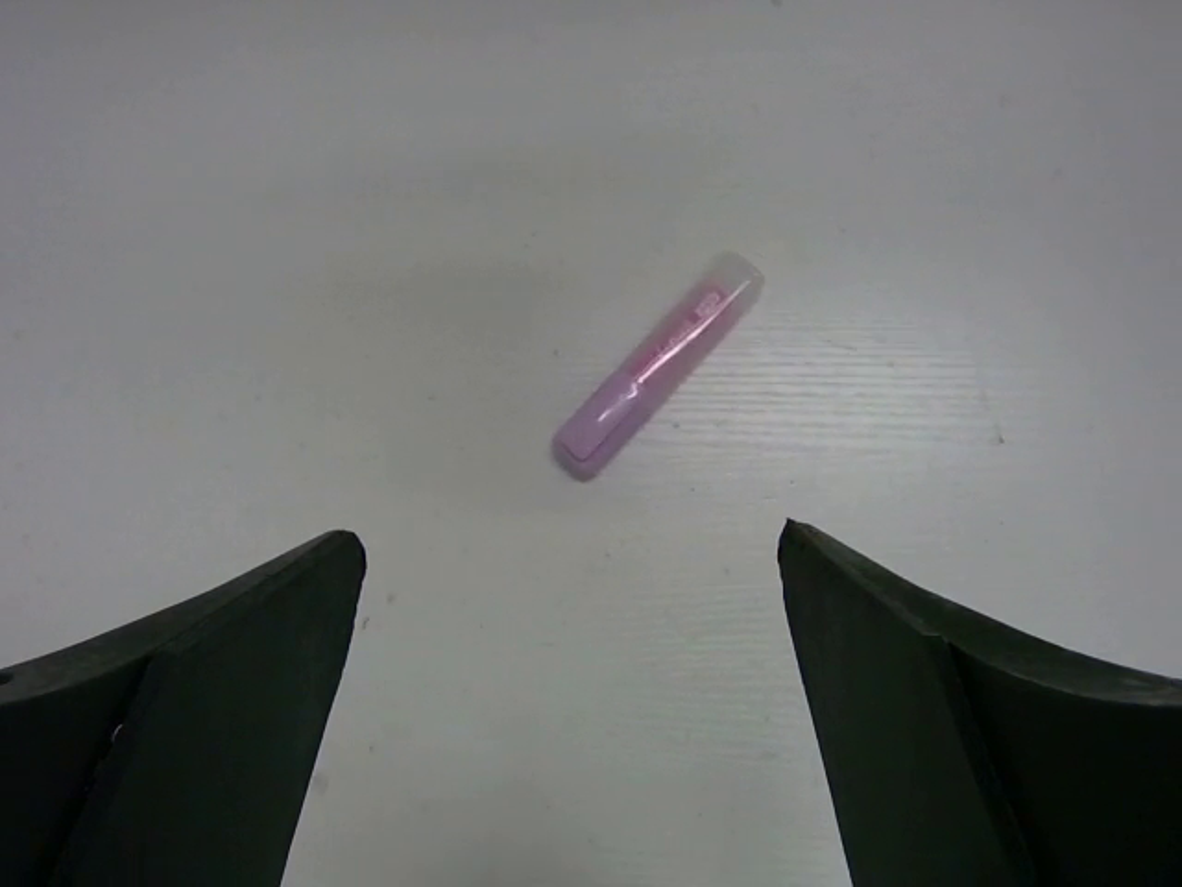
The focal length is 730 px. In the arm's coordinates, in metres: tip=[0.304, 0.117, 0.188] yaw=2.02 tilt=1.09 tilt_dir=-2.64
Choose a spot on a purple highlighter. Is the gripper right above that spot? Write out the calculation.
Purple highlighter: at (662, 361)
Where the gripper would land: (624, 577)
Offset right in the picture ≈ 0.020 m
Offset up in the picture ≈ 0.089 m
Picture right, in the arm's axes = (cos(yaw), sin(yaw)) = (cos(2.02), sin(2.02)) = (-0.434, 0.901)
Picture up, in the arm's axes = (-sin(yaw), cos(yaw)) = (-0.901, -0.434)
Move = offset right × picture right + offset up × picture up = 0.020 × (-0.434, 0.901) + 0.089 × (-0.901, -0.434) = (-0.089, -0.021) m
Target = tip + move = (0.304, 0.117) + (-0.089, -0.021) = (0.215, 0.096) m
Distance to move = √((-0.089)² + (-0.021)²) = 0.091 m
Lined up (within 0.02 m)? 0.091 ≥ 0.02, so no
